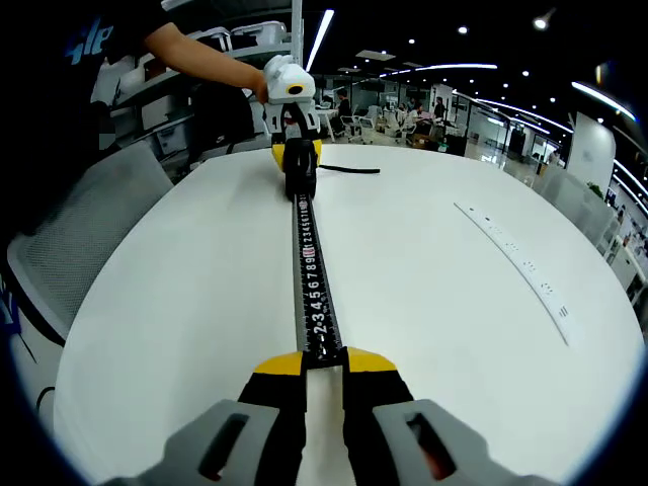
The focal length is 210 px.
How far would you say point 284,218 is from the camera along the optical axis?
27.0cm

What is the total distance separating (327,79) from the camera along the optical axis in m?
4.491

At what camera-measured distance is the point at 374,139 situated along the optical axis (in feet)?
14.086

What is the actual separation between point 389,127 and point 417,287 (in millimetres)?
5408

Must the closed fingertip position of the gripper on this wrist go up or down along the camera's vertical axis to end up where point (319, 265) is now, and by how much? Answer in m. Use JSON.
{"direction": "up", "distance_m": 0.048}

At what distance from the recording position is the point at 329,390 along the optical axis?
0.114 m

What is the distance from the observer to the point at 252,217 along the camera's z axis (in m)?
0.272

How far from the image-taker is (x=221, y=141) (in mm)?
1009

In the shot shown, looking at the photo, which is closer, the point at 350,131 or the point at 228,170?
the point at 228,170

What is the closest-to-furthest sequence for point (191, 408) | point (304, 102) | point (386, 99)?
point (191, 408) → point (304, 102) → point (386, 99)

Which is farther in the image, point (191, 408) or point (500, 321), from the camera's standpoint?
point (500, 321)

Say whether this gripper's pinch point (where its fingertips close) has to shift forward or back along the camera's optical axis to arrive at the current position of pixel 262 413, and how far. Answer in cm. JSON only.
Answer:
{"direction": "back", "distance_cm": 7.4}

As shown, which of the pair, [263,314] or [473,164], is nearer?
[263,314]

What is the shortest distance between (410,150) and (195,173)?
0.674 metres

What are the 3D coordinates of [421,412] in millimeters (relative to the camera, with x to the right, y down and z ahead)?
(30, 52, 49)

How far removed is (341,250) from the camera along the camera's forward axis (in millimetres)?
220

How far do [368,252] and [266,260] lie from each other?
10.3cm

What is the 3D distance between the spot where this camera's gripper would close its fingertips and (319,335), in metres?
0.012

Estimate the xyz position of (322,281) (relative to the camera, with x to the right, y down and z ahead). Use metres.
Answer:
(-0.004, 0.025, 0.168)

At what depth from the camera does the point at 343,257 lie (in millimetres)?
212

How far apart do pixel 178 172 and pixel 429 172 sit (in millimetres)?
1306

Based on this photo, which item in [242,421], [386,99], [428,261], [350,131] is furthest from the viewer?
[386,99]

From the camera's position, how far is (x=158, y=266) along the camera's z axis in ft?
0.637

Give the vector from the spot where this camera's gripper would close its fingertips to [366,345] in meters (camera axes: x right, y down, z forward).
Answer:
(0.023, 0.006, 0.014)

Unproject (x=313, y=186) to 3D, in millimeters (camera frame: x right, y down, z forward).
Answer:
(-20, -88, 290)

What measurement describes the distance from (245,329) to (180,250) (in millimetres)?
149

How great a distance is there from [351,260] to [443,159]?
0.615m
